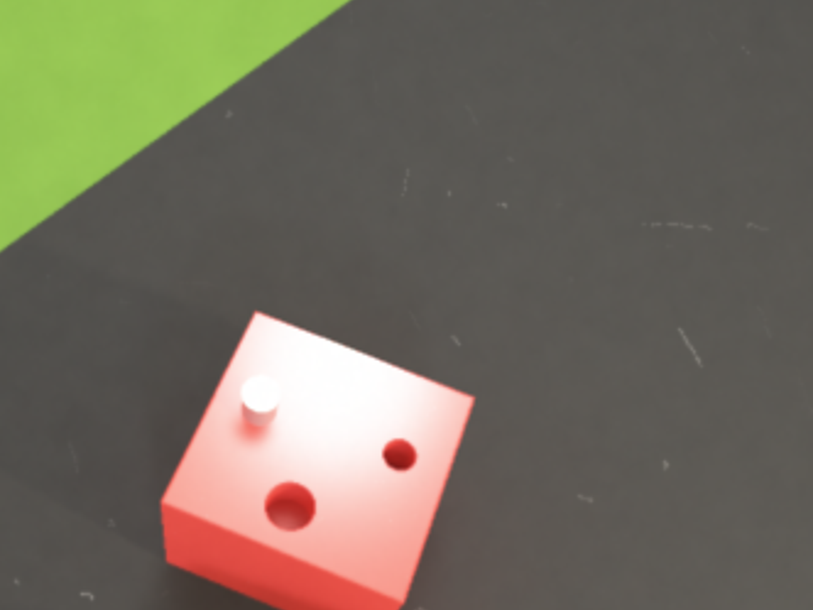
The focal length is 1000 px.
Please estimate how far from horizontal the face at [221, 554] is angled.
90°
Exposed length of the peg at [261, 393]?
13 mm
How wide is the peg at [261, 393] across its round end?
13 mm
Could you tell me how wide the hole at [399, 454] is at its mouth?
13 mm
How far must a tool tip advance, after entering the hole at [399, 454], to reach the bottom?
23 mm
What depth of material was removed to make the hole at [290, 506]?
18 mm
